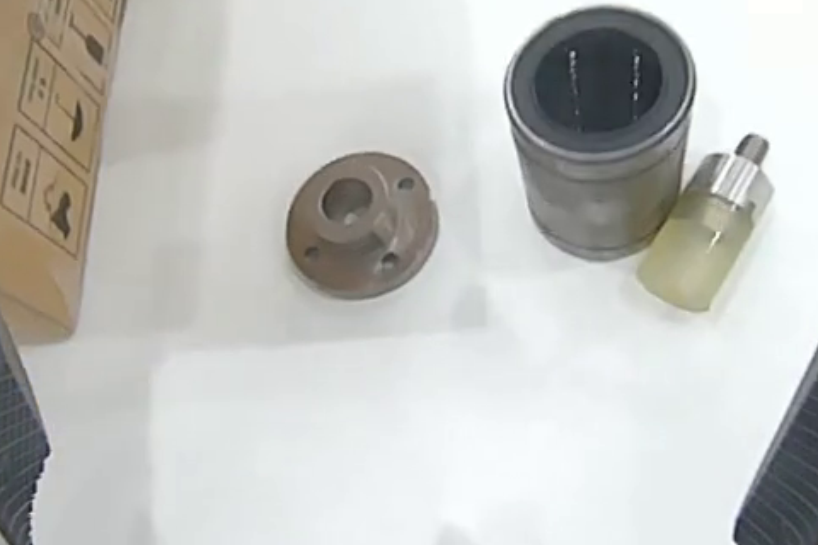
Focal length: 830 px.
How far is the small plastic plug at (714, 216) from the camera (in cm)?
26.2
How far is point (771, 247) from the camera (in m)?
0.260
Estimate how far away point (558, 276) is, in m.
0.273
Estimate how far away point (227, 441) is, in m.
0.276
